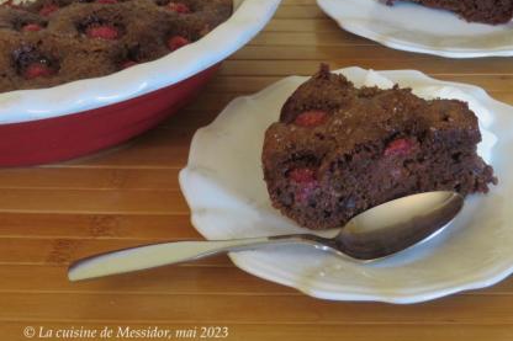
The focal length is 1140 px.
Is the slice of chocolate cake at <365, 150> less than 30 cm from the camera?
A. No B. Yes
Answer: A. No
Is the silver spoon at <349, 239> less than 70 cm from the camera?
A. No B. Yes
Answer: B. Yes
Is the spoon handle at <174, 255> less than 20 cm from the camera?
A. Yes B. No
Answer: B. No
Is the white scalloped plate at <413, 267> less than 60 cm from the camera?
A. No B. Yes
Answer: B. Yes
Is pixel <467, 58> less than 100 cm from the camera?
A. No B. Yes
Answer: B. Yes
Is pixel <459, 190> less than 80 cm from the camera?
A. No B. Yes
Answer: B. Yes
